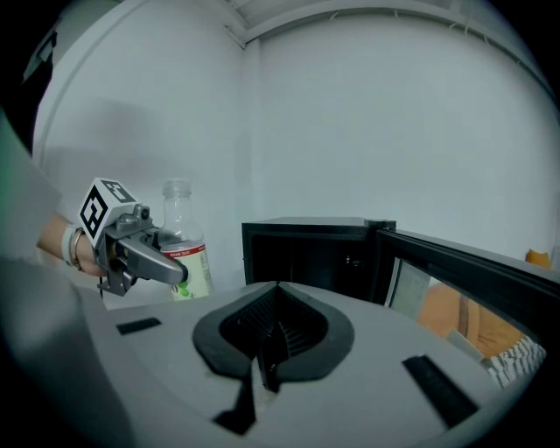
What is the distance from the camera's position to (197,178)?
0.555 m

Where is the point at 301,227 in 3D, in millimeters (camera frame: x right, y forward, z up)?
(51, 323, -15)

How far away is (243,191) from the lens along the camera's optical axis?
784 millimetres

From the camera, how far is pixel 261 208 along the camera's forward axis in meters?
0.764

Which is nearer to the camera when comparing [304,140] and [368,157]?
[368,157]

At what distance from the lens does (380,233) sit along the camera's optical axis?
213 mm

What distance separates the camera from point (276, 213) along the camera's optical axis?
727 mm

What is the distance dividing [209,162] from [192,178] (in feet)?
0.450

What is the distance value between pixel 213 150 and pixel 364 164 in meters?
0.764

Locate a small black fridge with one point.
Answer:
(307, 250)

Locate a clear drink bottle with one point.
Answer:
(185, 250)

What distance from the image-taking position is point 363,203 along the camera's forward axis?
0.545 m

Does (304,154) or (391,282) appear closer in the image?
(391,282)

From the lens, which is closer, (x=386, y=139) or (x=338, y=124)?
(x=386, y=139)

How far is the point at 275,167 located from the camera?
0.708m

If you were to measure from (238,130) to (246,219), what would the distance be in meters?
0.613

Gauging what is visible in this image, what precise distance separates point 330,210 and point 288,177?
0.912ft

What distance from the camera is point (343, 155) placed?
0.559m

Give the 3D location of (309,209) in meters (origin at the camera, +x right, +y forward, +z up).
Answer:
(0.144, 0.654, 0.057)
